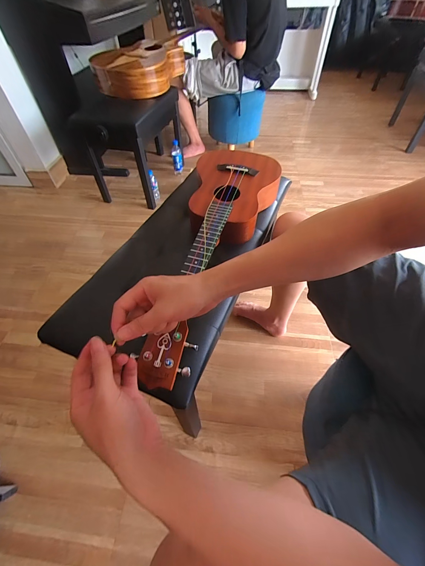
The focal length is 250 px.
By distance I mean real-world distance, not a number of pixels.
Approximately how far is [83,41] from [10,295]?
1514 millimetres

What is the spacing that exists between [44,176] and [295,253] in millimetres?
2137

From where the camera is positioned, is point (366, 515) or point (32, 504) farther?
point (32, 504)

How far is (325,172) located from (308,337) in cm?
147.5

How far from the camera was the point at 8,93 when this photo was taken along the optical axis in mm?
1343

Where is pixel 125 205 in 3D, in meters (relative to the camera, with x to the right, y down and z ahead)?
(-0.560, -0.500, 1.629)

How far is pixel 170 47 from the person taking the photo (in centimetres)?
156.8

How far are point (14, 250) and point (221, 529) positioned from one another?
1.67 m

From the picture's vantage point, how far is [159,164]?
2.06m

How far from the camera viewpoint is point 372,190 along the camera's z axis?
168.8 cm

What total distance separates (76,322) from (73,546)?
617mm

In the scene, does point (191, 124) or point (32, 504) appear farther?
point (191, 124)

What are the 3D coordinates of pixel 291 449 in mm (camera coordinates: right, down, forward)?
(228, 482, 731)

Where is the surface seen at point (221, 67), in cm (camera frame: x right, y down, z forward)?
(5.7, -135.1, 158.6)

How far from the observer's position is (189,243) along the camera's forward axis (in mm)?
605

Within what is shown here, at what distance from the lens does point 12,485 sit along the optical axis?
71.4cm

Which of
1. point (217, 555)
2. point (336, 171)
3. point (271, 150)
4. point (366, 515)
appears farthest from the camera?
point (271, 150)

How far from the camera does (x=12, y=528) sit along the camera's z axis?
2.161 ft

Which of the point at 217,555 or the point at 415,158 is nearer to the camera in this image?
the point at 217,555

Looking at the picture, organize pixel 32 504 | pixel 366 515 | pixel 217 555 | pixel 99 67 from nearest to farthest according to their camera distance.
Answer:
pixel 217 555, pixel 366 515, pixel 32 504, pixel 99 67

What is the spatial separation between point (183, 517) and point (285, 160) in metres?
2.23

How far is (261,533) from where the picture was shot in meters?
0.22

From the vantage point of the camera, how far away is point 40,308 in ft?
3.67
